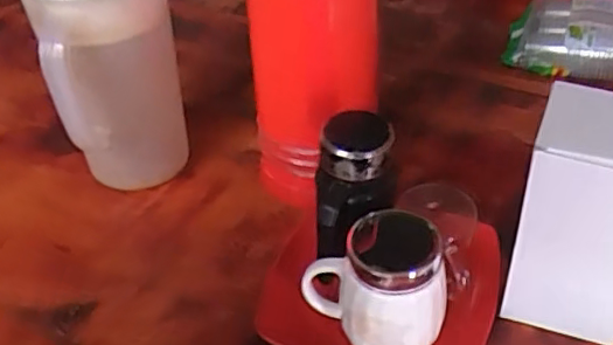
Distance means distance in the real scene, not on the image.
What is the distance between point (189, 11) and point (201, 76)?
0.250m

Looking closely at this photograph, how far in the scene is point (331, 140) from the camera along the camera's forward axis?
0.570 meters

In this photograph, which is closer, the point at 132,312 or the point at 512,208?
the point at 132,312

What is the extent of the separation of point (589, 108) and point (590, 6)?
0.539 metres

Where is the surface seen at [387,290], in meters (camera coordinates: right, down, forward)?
(0.063, 0.092, 0.529)

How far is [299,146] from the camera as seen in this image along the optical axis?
2.294ft

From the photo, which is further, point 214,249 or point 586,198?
point 214,249

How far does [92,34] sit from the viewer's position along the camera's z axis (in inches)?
25.56

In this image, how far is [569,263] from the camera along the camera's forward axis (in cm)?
56.0

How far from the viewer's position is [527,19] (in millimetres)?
1052

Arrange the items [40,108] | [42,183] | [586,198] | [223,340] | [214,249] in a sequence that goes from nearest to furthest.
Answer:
1. [586,198]
2. [223,340]
3. [214,249]
4. [42,183]
5. [40,108]

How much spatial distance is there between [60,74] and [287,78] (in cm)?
19.7

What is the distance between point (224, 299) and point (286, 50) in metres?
0.233

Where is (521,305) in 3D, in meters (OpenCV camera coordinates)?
(0.196, 0.122, 0.605)

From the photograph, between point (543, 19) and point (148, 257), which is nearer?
point (148, 257)

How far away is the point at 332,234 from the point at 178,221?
0.616ft

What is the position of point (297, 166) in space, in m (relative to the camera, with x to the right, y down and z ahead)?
(-0.008, -0.006, 0.722)

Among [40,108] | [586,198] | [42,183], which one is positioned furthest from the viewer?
[40,108]

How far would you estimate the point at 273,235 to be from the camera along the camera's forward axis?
722 mm

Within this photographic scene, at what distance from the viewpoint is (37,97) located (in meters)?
0.940

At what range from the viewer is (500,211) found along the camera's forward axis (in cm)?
76.1

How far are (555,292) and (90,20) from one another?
0.475 meters

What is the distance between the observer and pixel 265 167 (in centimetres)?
76.3
